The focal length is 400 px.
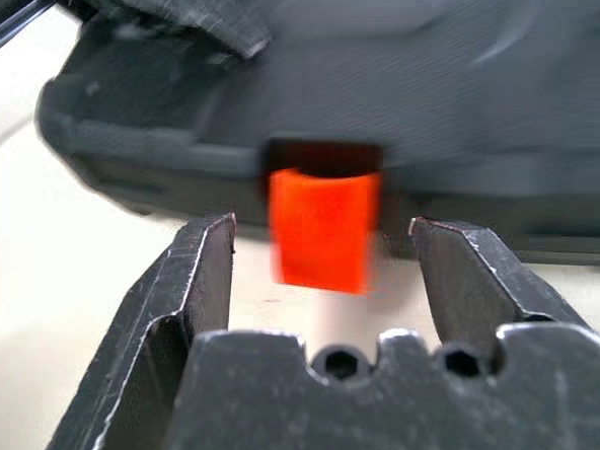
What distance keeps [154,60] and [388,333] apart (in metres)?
0.142

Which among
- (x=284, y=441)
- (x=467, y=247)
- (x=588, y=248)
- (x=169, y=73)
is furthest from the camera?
(x=169, y=73)

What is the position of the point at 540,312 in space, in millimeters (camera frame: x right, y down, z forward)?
(38, 14, 63)

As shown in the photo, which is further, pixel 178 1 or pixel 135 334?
pixel 178 1

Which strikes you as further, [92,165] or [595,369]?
[92,165]

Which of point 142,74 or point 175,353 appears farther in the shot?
point 142,74

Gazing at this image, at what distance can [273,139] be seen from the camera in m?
0.120

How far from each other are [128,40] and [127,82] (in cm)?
2.1

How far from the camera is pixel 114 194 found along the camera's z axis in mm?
168

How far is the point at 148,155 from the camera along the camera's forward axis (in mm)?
140

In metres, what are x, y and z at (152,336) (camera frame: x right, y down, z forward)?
(-0.022, 0.017, 0.061)

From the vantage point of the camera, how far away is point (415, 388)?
0.183 ft

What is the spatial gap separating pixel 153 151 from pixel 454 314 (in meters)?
0.110

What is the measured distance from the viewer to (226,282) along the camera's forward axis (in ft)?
0.310

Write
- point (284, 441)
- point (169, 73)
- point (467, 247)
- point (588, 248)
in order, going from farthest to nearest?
point (169, 73) → point (588, 248) → point (467, 247) → point (284, 441)

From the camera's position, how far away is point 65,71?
0.528ft

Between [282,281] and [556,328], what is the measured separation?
0.077 meters

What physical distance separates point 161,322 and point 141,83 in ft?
0.395

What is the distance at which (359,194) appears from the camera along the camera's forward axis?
11.0 centimetres

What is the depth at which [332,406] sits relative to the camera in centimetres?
5.3

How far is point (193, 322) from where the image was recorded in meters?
0.066

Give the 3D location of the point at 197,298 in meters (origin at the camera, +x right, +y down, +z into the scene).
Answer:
(-0.018, 0.013, 0.070)

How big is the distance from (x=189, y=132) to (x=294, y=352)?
4.05 inches
